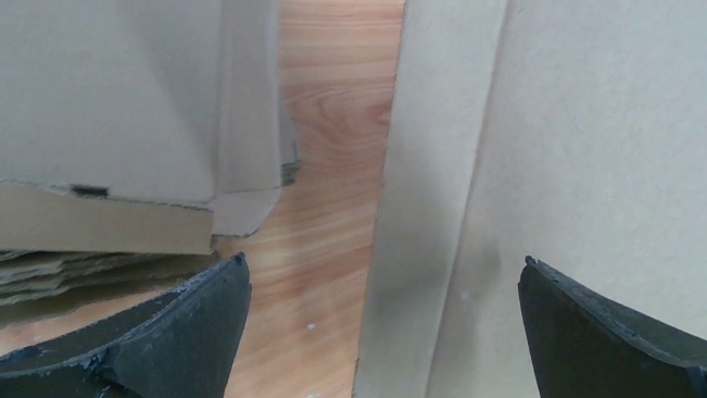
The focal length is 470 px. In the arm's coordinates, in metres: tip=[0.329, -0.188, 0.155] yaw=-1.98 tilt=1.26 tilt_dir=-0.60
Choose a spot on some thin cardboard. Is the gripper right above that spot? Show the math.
Thin cardboard: at (615, 127)
Where the gripper would land: (255, 309)
Error right in the picture ≈ 0.051 m
Error up in the picture ≈ 0.039 m
Picture right, in the arm's axes = (cos(yaw), sin(yaw)) = (cos(-1.98), sin(-1.98)) = (-0.398, -0.917)
Picture up, in the arm's axes = (-sin(yaw), cos(yaw)) = (0.917, -0.398)
Move = error right × picture right + error up × picture up = 0.051 × (-0.398, -0.917) + 0.039 × (0.917, -0.398) = (0.015, -0.062) m
New position = tip + move = (0.329, -0.188) + (0.015, -0.062) = (0.344, -0.250) m
Length of the move = √(0.015² + (-0.062)²) = 0.064 m
Lined up (within 0.02 m)? 0.064 ≥ 0.02, so no
